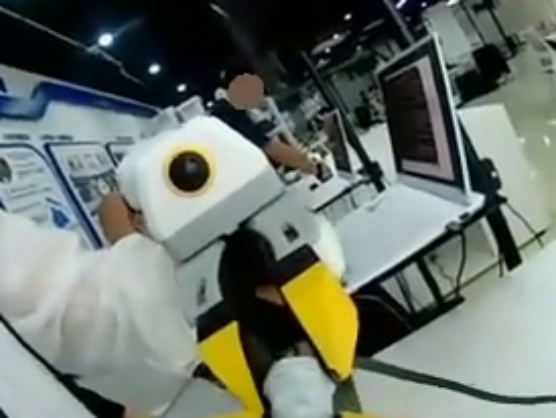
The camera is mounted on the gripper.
range to the point at x=404, y=220	67.1 centimeters
the gland at x=299, y=398 depth (from camera)	11.6 centimeters
estimated 3D distance, the gland at x=299, y=398 to the point at x=364, y=256	53.3 centimeters
